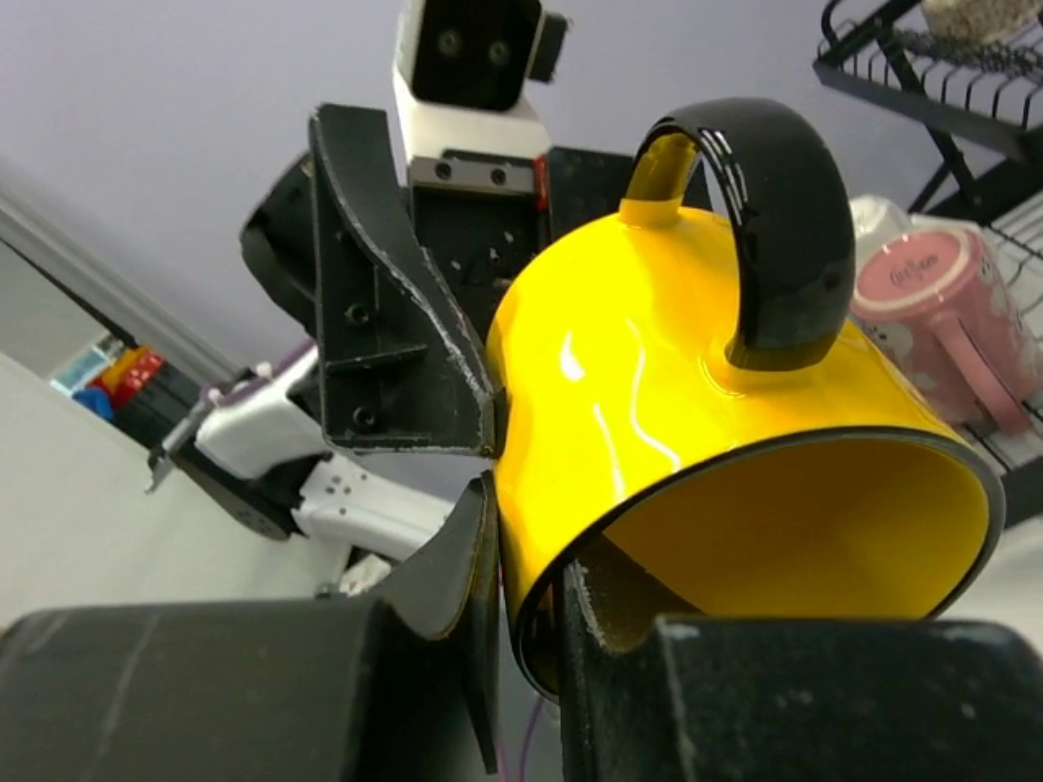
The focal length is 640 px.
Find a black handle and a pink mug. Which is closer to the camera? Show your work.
Black handle: pixel (773, 166), depth ≈ 8.9 cm
Pink mug: pixel (932, 302), depth ≈ 39.3 cm
Comparison: 8.9 < 39.3
Closer: black handle
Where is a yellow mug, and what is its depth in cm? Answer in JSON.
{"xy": [708, 419], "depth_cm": 10.1}
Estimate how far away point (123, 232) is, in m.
0.669
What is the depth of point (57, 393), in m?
2.397
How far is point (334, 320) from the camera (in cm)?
17.8
